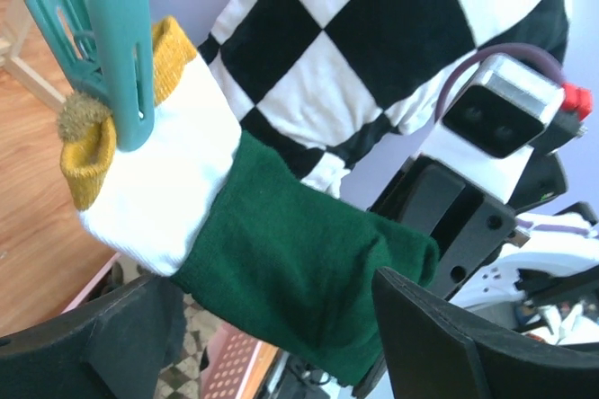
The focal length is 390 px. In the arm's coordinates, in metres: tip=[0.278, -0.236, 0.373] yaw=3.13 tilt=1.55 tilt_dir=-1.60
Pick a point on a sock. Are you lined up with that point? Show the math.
Sock: at (195, 202)
Where the gripper would land if lowered straight down: (265, 271)
Gap right in the image ≈ -0.036 m
Gap up in the image ≈ 0.013 m
Image right, in the arm's axes = (cos(yaw), sin(yaw)) = (cos(3.13), sin(3.13)) = (-1.000, 0.012)
Image up, in the arm's axes = (-sin(yaw), cos(yaw)) = (-0.012, -1.000)
Move = gap right · image right + gap up · image up = -0.036 · (-1.000, 0.012) + 0.013 · (-0.012, -1.000) = (0.036, -0.013) m
Target = tip + move = (0.278, -0.236) + (0.036, -0.013) = (0.314, -0.249) m
Distance to move = √(0.036² + (-0.013)²) = 0.038 m
Lined up (within 0.02 m)? 0.038 ≥ 0.02, so no
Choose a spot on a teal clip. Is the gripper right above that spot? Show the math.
Teal clip: at (102, 57)
Where the gripper would land if lowered straight down: (265, 271)
Gap right in the image ≈ -0.082 m
Gap up in the image ≈ 0.006 m
Image right, in the arm's axes = (cos(yaw), sin(yaw)) = (cos(3.13), sin(3.13)) = (-1.000, 0.012)
Image up, in the arm's axes = (-sin(yaw), cos(yaw)) = (-0.012, -1.000)
Move = gap right · image right + gap up · image up = -0.082 · (-1.000, 0.012) + 0.006 · (-0.012, -1.000) = (0.082, -0.007) m
Target = tip + move = (0.278, -0.236) + (0.082, -0.007) = (0.360, -0.243) m
Distance to move = √(0.082² + (-0.007)²) = 0.082 m
Lined up (within 0.02 m)? 0.082 ≥ 0.02, so no
